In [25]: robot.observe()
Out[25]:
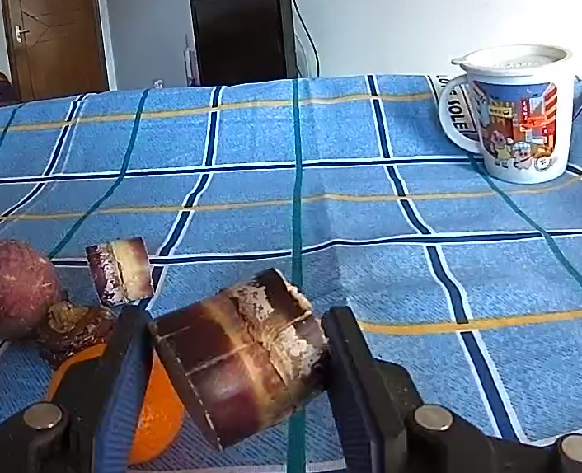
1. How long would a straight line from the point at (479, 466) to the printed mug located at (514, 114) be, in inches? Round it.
13 inches
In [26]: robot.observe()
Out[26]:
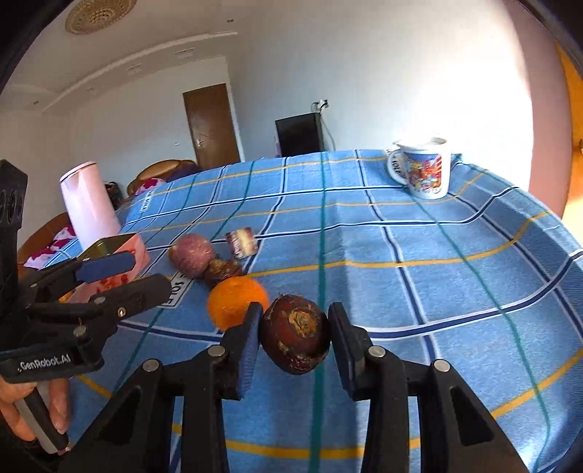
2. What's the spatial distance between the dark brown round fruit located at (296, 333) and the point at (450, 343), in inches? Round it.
4 inches
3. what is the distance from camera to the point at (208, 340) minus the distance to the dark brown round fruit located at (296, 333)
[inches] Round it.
2 inches
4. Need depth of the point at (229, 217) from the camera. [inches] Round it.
15 inches
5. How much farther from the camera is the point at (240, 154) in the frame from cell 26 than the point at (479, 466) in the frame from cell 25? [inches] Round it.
162 inches
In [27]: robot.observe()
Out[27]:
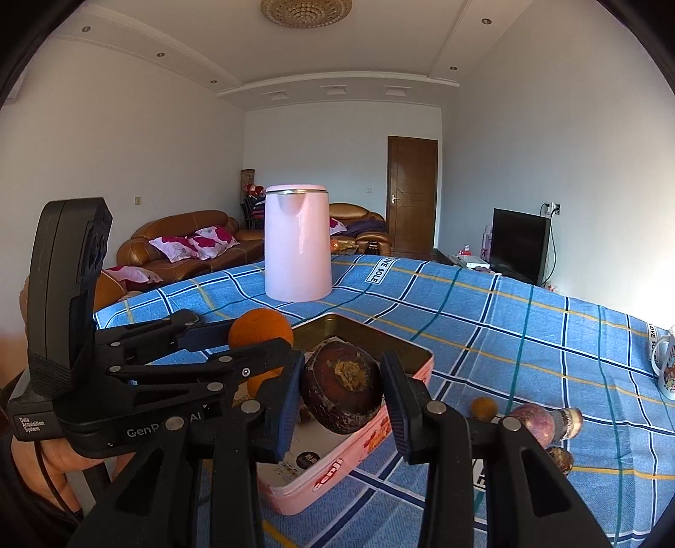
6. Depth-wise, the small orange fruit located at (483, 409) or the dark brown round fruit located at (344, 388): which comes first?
the dark brown round fruit
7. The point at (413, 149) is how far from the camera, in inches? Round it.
151 inches
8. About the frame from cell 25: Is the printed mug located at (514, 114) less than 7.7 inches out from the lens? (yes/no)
no
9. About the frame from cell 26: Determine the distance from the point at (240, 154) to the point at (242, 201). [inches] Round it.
170 inches
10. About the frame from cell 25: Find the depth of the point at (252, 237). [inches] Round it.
12 inches
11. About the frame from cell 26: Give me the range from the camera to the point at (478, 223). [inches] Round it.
9 inches
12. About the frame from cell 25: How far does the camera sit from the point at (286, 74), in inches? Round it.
65 inches
